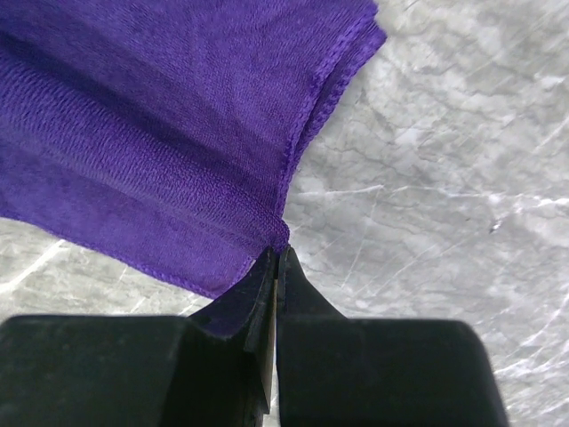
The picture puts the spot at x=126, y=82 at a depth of 15.3 centimeters.
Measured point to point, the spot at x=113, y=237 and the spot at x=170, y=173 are 5.7 centimeters apart.
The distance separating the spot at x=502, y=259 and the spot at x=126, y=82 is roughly 24.0 centimeters.
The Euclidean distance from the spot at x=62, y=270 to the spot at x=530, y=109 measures 26.2 centimeters.
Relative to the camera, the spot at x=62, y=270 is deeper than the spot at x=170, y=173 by 3.8 centimeters.
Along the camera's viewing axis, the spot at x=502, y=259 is 22.6 centimeters out.
